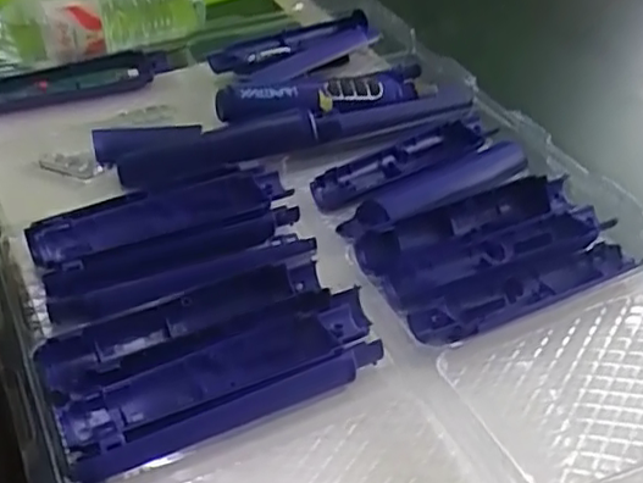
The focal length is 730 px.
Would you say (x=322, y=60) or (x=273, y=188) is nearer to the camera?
(x=273, y=188)

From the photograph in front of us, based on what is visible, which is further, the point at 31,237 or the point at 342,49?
the point at 342,49

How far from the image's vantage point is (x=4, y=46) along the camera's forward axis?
0.678 m

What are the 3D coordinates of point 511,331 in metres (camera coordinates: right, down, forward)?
(0.115, 0.054, 0.438)

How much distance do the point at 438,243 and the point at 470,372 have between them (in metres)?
0.094

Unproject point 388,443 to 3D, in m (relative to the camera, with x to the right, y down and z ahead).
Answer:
(0.036, 0.109, 0.393)

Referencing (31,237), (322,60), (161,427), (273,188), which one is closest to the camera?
(161,427)

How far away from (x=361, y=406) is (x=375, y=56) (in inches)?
15.52

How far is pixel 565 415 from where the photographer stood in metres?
0.399

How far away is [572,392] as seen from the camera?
0.413 metres

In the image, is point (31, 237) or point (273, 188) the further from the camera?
point (273, 188)

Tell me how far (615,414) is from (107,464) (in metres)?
0.273

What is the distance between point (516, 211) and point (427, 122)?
0.444 ft

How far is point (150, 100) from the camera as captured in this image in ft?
2.078

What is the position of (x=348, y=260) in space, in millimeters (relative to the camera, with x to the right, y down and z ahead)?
(18, 13, 493)

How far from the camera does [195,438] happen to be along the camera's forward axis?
36.2 cm

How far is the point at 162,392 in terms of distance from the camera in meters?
0.382

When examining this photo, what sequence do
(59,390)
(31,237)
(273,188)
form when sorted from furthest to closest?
(273,188)
(31,237)
(59,390)

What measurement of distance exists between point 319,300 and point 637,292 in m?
0.217

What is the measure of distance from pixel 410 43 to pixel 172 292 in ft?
1.289

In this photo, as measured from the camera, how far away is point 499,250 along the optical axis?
0.491 meters

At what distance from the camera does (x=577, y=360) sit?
432 millimetres

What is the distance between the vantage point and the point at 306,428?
397 millimetres
